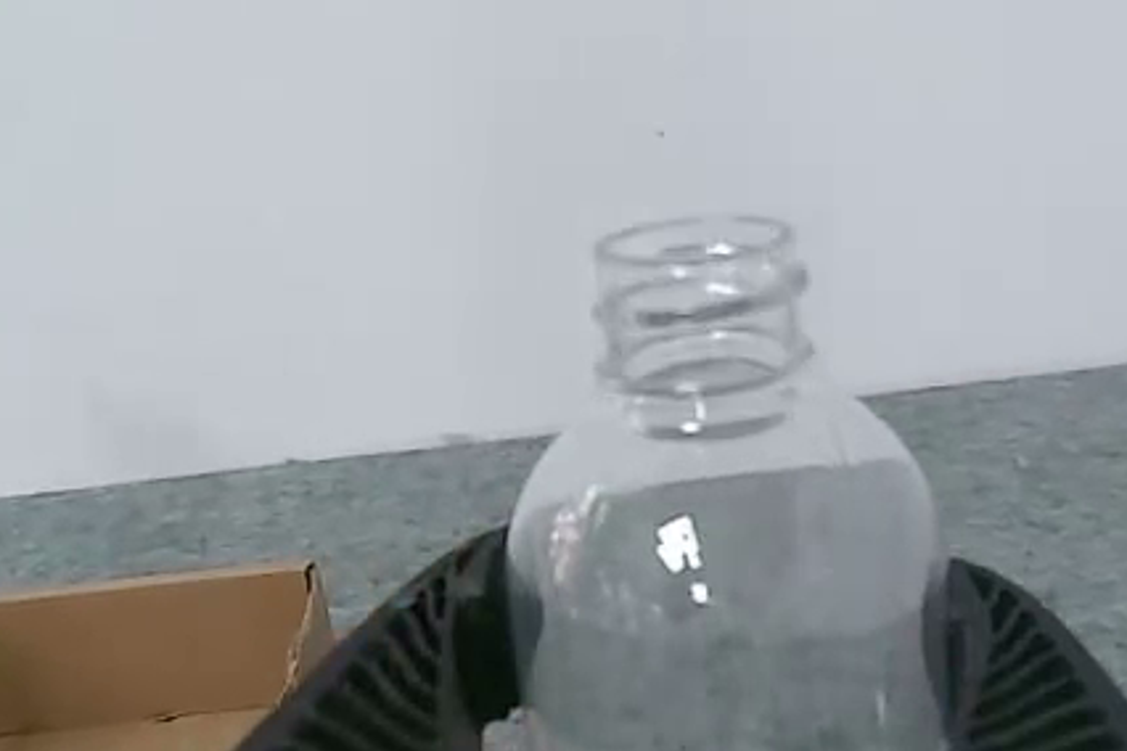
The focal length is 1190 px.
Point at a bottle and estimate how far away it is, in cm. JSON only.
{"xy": [744, 622], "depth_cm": 11.1}
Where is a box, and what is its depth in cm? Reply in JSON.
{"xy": [75, 710], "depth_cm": 38.0}
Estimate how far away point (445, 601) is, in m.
0.115
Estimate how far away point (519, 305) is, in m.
0.518
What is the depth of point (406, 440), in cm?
53.7
